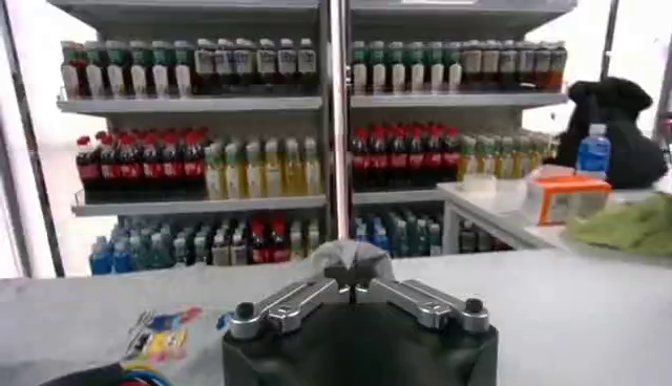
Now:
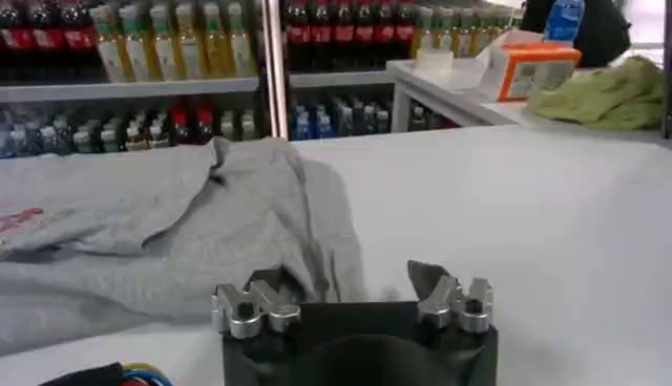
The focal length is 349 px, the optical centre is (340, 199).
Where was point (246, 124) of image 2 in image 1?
[312, 234]
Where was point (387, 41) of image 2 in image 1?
[437, 165]
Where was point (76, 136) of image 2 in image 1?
[175, 242]
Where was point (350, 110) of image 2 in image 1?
[404, 223]
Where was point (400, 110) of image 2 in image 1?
[450, 228]
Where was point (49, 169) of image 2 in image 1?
[194, 278]
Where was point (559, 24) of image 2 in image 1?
[588, 159]
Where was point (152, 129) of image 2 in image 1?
[235, 237]
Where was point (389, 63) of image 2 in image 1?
[438, 185]
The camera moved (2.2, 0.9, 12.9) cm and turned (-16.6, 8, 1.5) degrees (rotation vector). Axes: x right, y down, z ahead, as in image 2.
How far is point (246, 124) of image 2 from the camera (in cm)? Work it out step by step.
Same point in image 1: (312, 234)
Lens distortion: small
Without the rotation = (312, 234) rotated by (16.6, -8, -1.5) degrees = (261, 133)
Parallax in x = 261 − 246 = 15 px
Pixels from centre = 261 − 340 = -79 px
Depth = (focal length × move right − pixels from centre × move ahead) ÷ parallax = (349 × 2.2 − (-79) × 12.9) ÷ 15 = (767.8 − (-1019.1)) ÷ 15 = 1786.9 ÷ 15 = 119.1 cm
